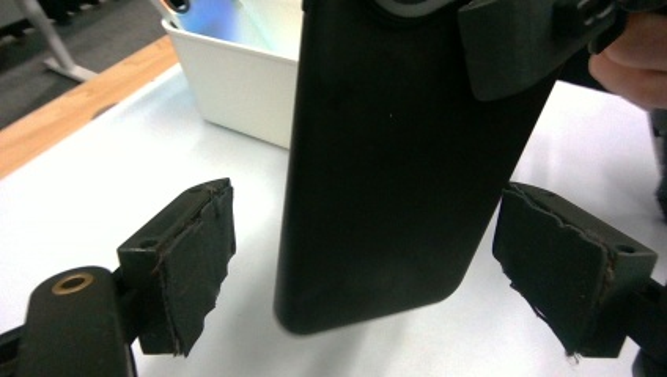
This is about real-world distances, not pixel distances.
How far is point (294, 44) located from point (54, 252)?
0.260 metres

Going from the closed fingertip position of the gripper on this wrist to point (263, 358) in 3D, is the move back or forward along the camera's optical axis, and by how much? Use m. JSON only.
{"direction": "forward", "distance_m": 0.082}

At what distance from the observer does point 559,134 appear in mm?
331

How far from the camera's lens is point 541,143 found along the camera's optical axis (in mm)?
322

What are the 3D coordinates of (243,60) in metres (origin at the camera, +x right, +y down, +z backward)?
(-0.065, -0.093, -0.245)

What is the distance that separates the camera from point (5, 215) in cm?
25.5

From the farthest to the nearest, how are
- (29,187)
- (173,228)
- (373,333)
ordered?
(29,187) > (373,333) > (173,228)

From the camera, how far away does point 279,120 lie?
27.7 cm

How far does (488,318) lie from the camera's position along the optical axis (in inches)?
8.42

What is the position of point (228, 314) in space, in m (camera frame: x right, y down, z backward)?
(-0.065, 0.078, -0.211)

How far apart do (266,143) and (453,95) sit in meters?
0.242

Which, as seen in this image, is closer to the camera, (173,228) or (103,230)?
(173,228)

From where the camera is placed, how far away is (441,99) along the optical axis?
8.9 cm

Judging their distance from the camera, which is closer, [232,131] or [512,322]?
[512,322]

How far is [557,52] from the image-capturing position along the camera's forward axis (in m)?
0.085

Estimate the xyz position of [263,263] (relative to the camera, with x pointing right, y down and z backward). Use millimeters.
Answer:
(-48, 51, -235)

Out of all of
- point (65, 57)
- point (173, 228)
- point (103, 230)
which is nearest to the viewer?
point (173, 228)

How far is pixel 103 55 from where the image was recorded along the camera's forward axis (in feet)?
5.195

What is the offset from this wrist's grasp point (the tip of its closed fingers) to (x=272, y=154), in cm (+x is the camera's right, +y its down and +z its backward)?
(-6.3, -3.8, -18.9)

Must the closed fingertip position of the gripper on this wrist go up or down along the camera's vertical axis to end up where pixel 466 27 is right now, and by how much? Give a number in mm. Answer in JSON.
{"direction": "up", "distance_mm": 44}

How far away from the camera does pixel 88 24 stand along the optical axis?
1.776 metres

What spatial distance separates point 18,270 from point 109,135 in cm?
13.7

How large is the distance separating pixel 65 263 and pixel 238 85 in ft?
0.572

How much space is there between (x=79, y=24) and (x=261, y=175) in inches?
83.97

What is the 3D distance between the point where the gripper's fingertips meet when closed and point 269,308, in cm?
13.1

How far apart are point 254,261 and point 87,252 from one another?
0.117 meters

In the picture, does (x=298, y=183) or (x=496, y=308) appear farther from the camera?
(x=496, y=308)
